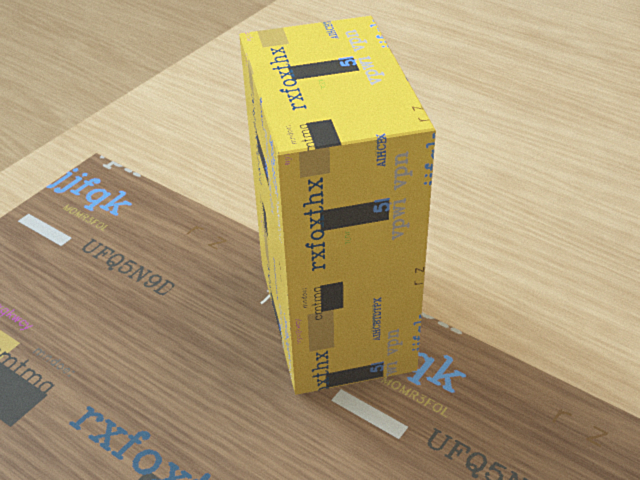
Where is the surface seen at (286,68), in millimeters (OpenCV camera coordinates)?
(-14, -73, 369)

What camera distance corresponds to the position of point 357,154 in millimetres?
334

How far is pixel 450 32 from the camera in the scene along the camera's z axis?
68.2 cm

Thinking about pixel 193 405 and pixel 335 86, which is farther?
pixel 193 405

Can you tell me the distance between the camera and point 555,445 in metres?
0.400

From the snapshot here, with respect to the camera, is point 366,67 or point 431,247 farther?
point 431,247

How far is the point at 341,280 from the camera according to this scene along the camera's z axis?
37.8 centimetres

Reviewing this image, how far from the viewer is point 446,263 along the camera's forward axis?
49.2cm

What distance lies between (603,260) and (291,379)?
19.3 centimetres

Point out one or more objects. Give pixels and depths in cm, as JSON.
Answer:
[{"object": "box", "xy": [339, 198], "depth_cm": 34.7}]

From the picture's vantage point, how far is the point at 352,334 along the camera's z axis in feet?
1.325

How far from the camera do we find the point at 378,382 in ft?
1.410

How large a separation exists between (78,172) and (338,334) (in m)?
0.245

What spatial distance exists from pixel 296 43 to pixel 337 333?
0.132 metres

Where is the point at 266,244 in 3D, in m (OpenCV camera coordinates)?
(-0.027, 0.002, 0.440)

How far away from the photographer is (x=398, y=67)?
0.367 metres

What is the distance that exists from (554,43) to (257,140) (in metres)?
0.358

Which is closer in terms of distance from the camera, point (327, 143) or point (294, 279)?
point (327, 143)
